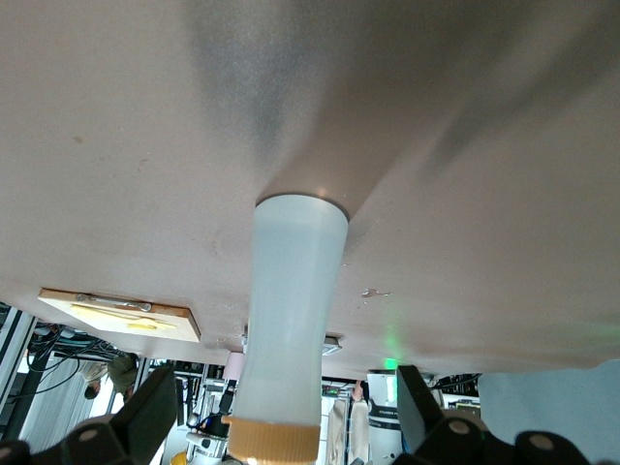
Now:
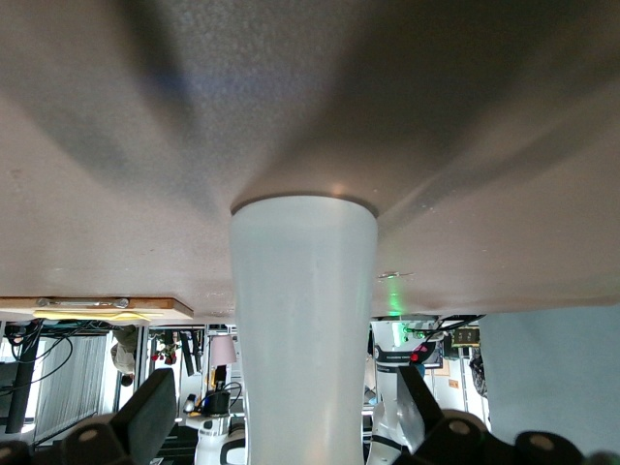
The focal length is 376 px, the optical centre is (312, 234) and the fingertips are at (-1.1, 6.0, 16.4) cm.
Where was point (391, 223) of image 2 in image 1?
[361, 228]
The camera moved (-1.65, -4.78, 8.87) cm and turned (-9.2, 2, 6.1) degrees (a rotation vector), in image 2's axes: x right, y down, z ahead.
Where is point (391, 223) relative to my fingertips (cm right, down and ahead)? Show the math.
Same point in image 1: (361, 228)
Lens distortion: small
With the camera's turn undone = (361, 228) rotated by (9.2, -2, -6.1) degrees = (344, 163)
Parallax in y = 163 − 223 = -60 px
Pixels from centre = 163 − 234 = -71 px
Depth = (focal length × move down − pixels from centre × move ahead) / parallax = (376 × (-4.78) − (-71) × 8.87) / (-60) = (-1797.28 − (-629.77)) / (-60) = -1167.51 / (-60) = 19.5 cm
Right of the camera = (x − centre x) × depth / focal length = (391 − 312) × 19.5 / 376 = 4.1 cm
Down from the camera = (y − centre y) × depth / focal length = (223 − 234) × 19.5 / 376 = -0.6 cm
From the fingertips = (right, down, depth) − fingertips = (4.1, -0.6, 19.5) − (-1.1, 6.0, 16.4) = (5.2, -6.6, 3.1) cm
Between the fingers? no
